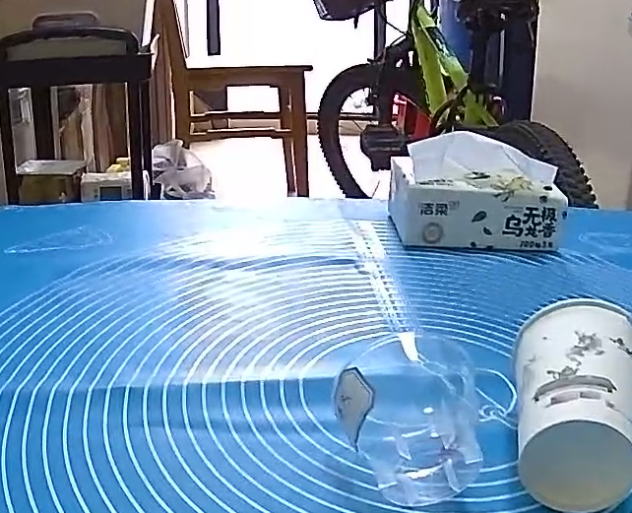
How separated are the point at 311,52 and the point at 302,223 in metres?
2.555

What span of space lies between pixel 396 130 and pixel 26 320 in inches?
50.37

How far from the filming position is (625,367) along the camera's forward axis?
0.959ft

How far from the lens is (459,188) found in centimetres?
55.5

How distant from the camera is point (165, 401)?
350 millimetres

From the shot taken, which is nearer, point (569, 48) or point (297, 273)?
point (297, 273)

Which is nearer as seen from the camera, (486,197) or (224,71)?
(486,197)

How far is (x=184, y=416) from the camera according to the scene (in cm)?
34.0

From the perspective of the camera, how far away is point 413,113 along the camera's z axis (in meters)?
1.646

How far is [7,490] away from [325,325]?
21.7 centimetres

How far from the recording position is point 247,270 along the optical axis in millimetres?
516

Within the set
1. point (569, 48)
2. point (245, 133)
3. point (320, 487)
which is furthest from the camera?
point (245, 133)

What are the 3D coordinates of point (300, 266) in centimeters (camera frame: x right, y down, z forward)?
(-1.1, 0.7, 52.4)

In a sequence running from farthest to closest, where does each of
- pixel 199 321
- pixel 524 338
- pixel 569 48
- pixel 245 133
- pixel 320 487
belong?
pixel 245 133, pixel 569 48, pixel 199 321, pixel 524 338, pixel 320 487

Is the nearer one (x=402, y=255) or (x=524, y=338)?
(x=524, y=338)

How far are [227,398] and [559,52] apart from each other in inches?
67.96

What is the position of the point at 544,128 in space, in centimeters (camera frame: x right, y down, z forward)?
(30.0, -17.3, 92.5)

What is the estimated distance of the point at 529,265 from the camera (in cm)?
55.1

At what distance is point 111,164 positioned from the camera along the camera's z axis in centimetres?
168.1

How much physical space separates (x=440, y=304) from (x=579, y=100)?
1431 millimetres

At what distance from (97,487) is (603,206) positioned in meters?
1.535

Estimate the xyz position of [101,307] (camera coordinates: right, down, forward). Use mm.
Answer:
(-135, 31, 452)

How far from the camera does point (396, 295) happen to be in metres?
0.483
